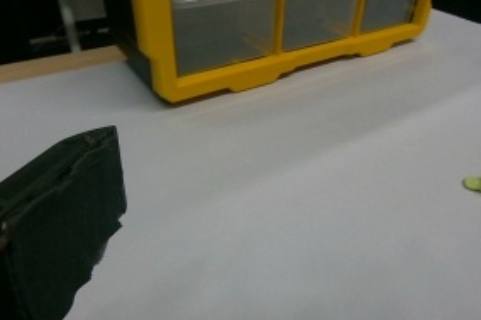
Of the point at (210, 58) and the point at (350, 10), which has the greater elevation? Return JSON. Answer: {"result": "point at (350, 10)"}
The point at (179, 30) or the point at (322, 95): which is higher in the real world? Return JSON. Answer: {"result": "point at (179, 30)"}
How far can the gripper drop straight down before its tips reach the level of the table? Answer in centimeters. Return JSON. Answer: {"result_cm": 11.8}
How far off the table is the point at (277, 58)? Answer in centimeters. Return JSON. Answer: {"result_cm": 2.4}
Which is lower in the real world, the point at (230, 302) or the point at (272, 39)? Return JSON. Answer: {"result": "point at (230, 302)"}
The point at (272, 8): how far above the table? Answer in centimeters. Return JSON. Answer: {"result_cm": 7.8}
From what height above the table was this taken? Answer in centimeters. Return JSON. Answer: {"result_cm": 18.9}
